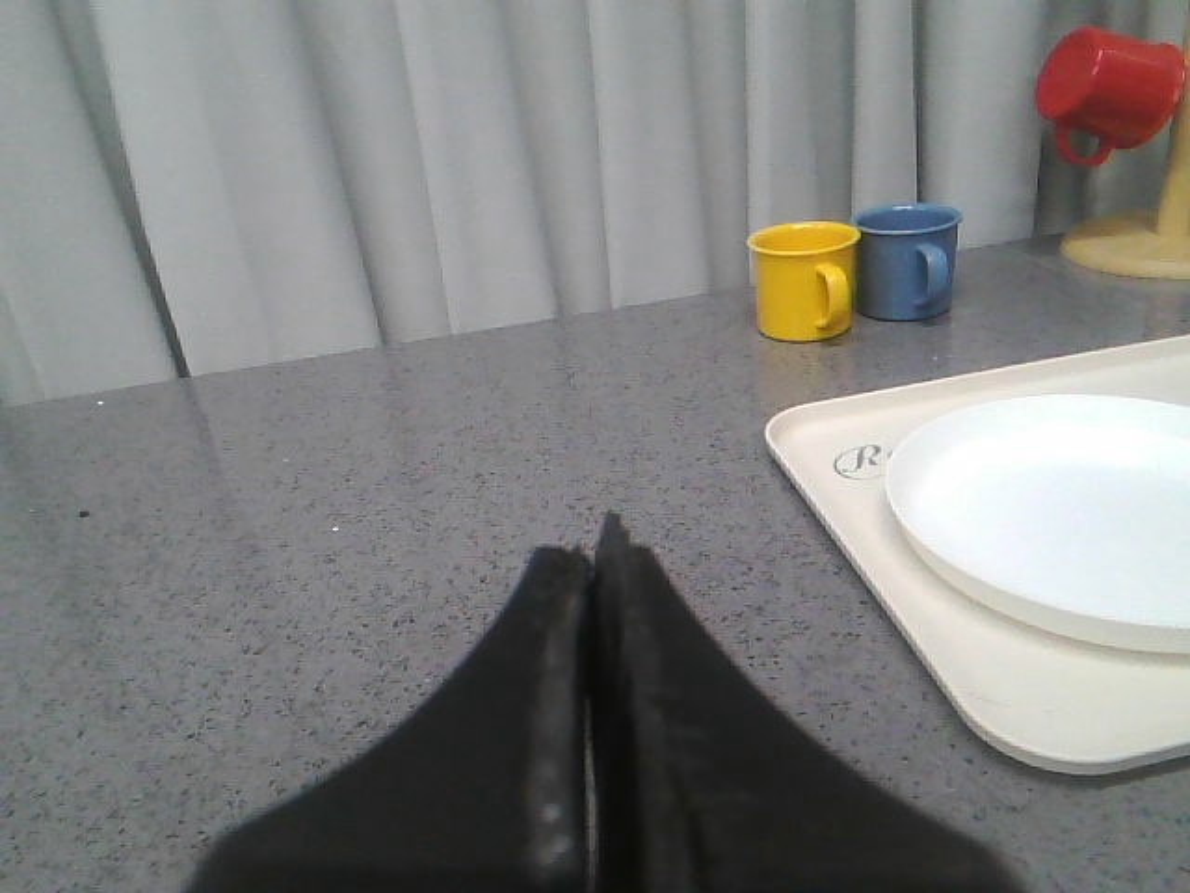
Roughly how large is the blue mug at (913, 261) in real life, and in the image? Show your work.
True span ≈ 6.4 cm
Edge pixels: (858, 261), (954, 261)
Span in pixels = 954 − 858 = 96 px
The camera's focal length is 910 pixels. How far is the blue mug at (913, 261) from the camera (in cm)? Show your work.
Distance from the camera = focal length × true span ÷ span in pixels = 910 × 6.4 ÷ 96 = 60.7 cm
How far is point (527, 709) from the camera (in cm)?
7.9
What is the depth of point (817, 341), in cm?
64.7
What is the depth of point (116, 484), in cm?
57.3
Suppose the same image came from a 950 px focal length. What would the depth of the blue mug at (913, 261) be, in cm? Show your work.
Distance from the camera = focal length × true span ÷ span in pixels = 950 × 6.4 ÷ 96 = 63.3 cm
